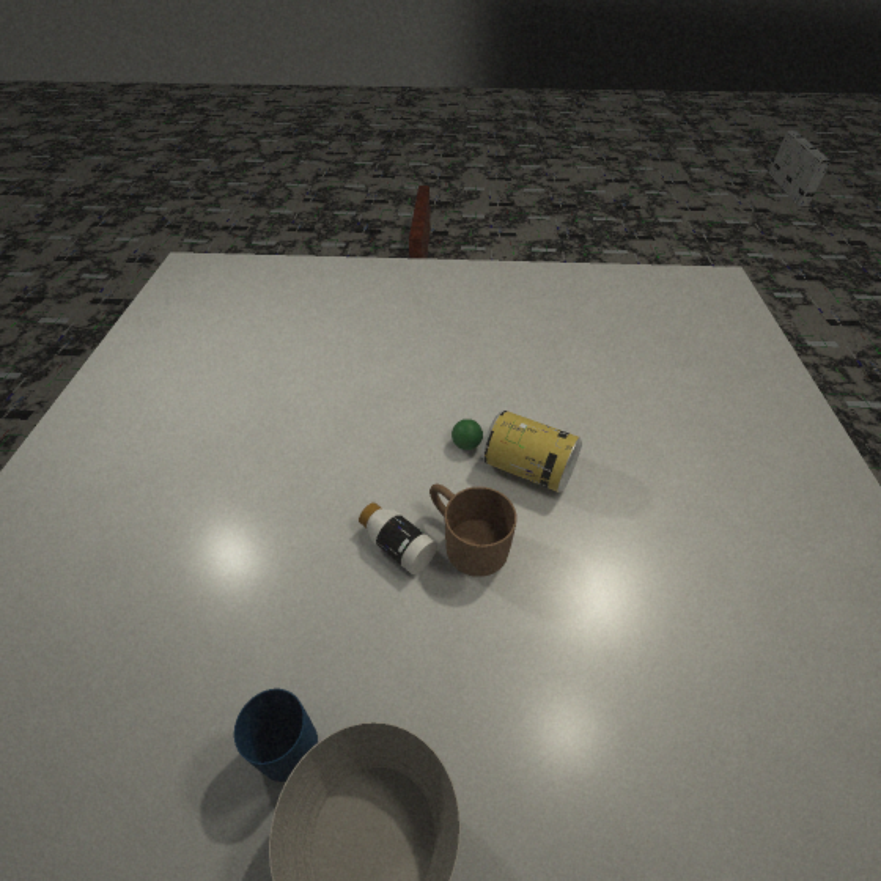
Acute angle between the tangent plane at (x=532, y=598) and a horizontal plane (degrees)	0
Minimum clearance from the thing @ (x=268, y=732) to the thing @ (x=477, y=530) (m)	0.211
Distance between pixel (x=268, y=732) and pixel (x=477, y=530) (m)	0.298
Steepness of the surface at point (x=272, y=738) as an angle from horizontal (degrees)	1
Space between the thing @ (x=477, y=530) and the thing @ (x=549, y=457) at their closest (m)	0.067
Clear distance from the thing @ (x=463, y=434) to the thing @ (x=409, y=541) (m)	0.137
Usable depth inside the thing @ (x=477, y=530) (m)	0.060
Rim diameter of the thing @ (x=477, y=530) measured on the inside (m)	0.074
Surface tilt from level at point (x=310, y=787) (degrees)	73
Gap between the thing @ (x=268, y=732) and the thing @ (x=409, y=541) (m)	0.171
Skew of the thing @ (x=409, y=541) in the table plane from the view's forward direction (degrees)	48
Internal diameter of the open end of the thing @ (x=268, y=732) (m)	0.054
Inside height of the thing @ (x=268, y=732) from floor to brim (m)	0.068
